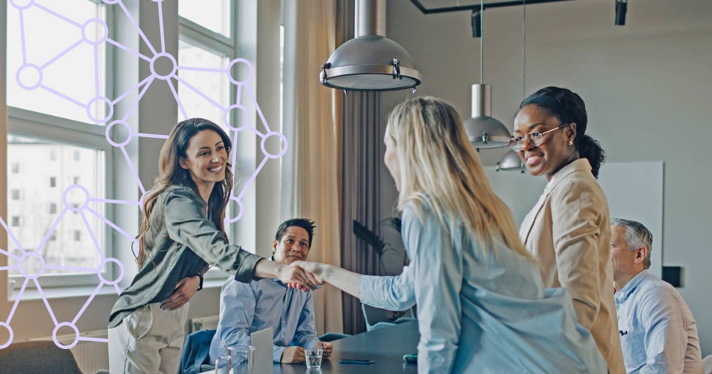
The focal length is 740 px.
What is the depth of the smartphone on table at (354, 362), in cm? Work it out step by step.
Edges: (338, 361), (373, 362)
Real span ~ 14.8 cm
Span in pixels = sqrt((373 - 338)**2 + (362 - 361)**2) = 35 px
Depth = focal length * real span / span in pixels = 740 * 14.8 / 35 = 312.9 cm
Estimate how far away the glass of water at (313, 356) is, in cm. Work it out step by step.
Edges: (314, 347), (314, 369)
Real span ~ 8.5 cm
Span in pixels = 369 - 347 = 22 px
Depth = focal length * real span / span in pixels = 740 * 8.5 / 22 = 285.9 cm
